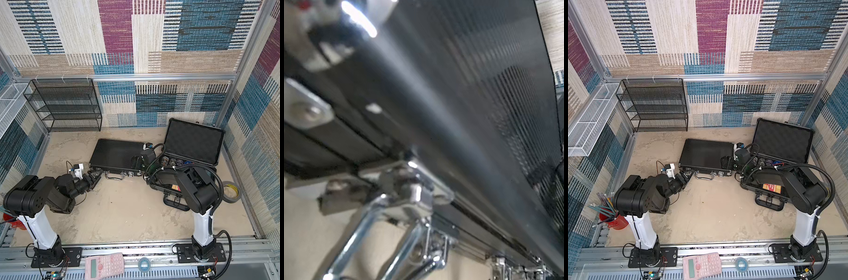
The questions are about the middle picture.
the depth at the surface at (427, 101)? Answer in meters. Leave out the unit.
0.063
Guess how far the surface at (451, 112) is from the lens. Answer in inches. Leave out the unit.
2.7
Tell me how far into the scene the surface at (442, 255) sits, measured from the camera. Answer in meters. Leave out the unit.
0.127
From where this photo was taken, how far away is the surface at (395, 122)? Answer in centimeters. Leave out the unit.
6.5
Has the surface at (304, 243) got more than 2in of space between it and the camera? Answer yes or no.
yes
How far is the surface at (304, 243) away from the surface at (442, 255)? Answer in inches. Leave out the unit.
1.9
